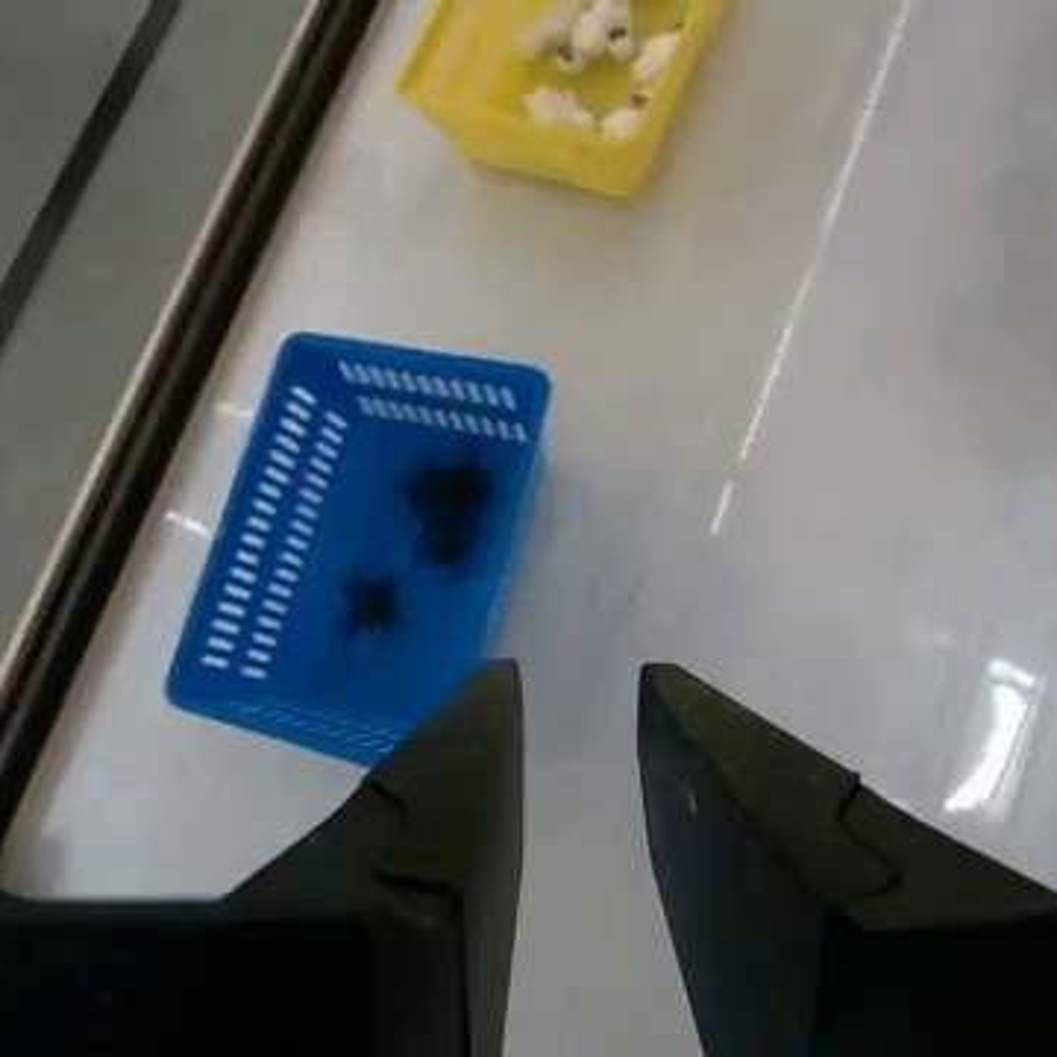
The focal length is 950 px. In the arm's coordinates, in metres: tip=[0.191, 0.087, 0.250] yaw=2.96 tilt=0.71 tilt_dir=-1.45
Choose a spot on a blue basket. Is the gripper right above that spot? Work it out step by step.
Blue basket: pixel (283, 574)
Where the gripper would land: (707, 807)
Error right in the image ~ -0.165 m
Error up in the image ~ 0.096 m
Image right, in the arm's axes = (cos(yaw), sin(yaw)) = (cos(2.96), sin(2.96)) = (-0.984, 0.181)
Image up, in the arm's axes = (-sin(yaw), cos(yaw)) = (-0.181, -0.984)
Move = error right * image right + error up * image up = -0.165 * (-0.984, 0.181) + 0.096 * (-0.181, -0.984) = (0.145, -0.124) m
Goal = tip + move = (0.191, 0.087) + (0.145, -0.124) = (0.336, -0.037) m
Length of the move = sqrt(0.145**2 + (-0.124)**2) = 0.191 m
Lined up (within 0.02 m)? 0.191 >= 0.02, so no
